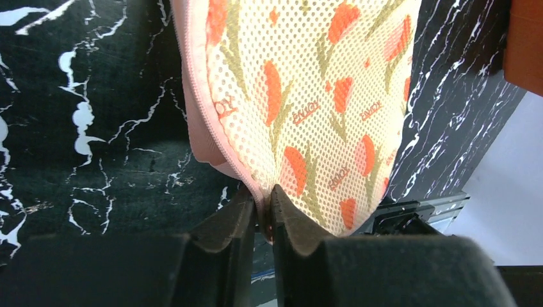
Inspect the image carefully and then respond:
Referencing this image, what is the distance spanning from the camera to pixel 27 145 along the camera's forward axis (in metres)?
0.128

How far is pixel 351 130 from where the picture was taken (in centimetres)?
18.3

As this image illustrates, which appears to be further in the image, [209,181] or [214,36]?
[209,181]

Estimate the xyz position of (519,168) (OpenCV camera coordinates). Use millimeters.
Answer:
(515, 25, 556)

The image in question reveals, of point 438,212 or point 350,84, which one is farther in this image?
point 438,212

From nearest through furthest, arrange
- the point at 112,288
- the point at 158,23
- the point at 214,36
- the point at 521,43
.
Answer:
the point at 112,288, the point at 214,36, the point at 158,23, the point at 521,43

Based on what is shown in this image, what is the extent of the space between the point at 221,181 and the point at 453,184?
1.734ft

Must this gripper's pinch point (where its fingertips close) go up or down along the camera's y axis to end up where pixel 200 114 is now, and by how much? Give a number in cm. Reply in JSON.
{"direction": "up", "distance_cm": 3.4}

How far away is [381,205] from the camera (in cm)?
39.5

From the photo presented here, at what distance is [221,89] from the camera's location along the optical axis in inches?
4.37

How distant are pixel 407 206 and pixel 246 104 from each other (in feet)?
1.391

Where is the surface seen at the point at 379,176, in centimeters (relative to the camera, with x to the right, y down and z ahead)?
(8.4, 1.5, 20.6)

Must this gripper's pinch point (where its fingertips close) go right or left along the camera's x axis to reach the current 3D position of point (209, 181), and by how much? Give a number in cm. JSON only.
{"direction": "left", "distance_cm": 3.8}

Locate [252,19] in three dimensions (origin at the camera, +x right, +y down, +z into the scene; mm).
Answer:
(-6, -63, 126)

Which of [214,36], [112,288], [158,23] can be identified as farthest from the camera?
[158,23]

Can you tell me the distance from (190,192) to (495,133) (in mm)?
611

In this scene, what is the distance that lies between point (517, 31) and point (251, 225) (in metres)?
0.408

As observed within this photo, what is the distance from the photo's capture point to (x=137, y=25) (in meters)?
0.129

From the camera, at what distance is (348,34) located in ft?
0.535

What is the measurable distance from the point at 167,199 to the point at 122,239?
16.2 centimetres

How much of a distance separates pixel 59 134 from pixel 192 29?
0.291ft

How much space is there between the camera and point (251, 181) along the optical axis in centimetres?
12.3

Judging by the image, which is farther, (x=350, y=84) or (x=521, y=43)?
(x=521, y=43)

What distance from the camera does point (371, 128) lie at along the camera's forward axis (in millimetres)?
194

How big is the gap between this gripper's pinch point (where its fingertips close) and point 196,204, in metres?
0.075

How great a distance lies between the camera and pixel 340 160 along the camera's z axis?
181mm

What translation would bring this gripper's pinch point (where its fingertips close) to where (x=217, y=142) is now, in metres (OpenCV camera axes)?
(-0.018, -0.023, -0.036)
